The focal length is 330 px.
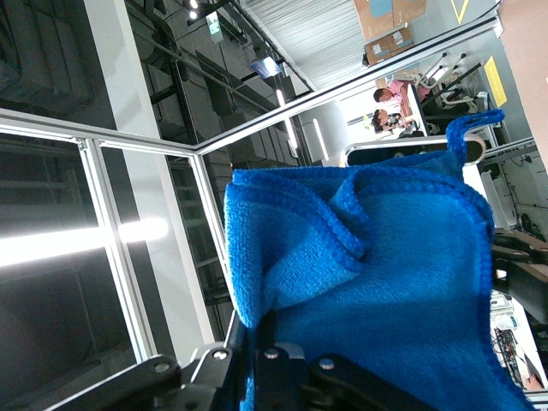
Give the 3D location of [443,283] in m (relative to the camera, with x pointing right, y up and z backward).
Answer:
(0.071, -0.033, -0.141)

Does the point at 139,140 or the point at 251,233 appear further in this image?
the point at 139,140

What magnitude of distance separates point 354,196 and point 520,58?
3.485ft

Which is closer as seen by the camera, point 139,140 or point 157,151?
point 139,140

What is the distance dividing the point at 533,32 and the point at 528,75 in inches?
4.45

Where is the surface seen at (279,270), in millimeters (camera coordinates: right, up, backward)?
(1, -27, -140)

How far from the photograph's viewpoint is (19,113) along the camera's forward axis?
68.8cm

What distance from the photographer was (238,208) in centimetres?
13.8

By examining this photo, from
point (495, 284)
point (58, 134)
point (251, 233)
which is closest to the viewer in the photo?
point (251, 233)

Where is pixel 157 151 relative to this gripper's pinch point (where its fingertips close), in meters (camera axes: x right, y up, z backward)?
(-0.385, 0.242, -0.934)

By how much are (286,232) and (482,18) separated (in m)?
1.140

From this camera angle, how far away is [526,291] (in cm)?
16.3

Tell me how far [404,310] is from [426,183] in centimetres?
5.5

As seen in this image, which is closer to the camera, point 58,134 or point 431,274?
point 431,274

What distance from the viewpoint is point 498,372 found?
131 mm

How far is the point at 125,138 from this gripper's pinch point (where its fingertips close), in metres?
0.934

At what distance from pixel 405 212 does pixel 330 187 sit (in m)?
0.034

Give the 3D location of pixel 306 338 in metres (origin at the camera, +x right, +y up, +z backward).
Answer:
(0.013, -0.056, -0.141)

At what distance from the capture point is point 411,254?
0.143 m

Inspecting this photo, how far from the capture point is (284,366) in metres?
0.110

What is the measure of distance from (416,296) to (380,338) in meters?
0.024

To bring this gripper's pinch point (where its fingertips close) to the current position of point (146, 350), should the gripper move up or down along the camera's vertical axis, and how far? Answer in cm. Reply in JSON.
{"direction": "down", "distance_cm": 28.6}

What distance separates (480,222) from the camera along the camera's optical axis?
0.460 feet

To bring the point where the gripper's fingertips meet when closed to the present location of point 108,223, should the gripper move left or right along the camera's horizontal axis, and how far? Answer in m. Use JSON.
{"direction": "left", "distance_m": 0.414}

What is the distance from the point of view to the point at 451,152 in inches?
6.36

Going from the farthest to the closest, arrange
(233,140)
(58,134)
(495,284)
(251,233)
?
(233,140)
(58,134)
(495,284)
(251,233)

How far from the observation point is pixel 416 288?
141 millimetres
